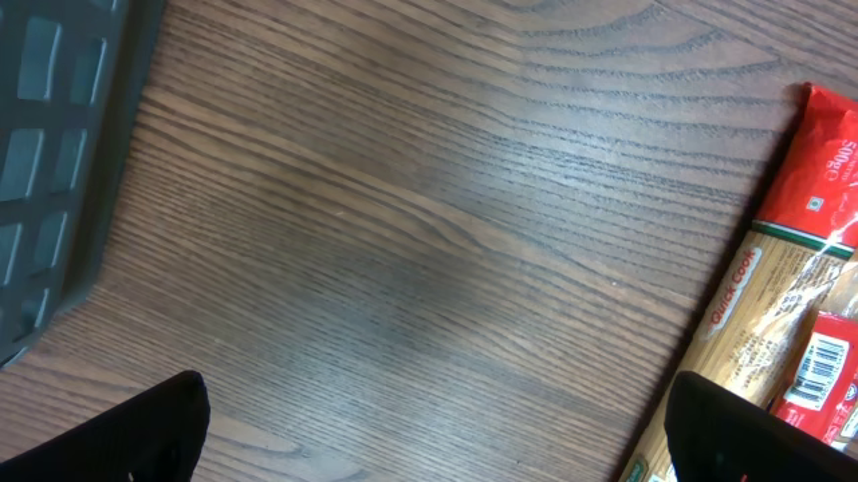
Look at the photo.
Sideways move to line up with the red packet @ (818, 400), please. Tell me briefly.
My estimate is 6.7 inches right.
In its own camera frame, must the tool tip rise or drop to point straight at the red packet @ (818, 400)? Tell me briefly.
Go down.
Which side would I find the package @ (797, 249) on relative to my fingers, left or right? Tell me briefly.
Right.
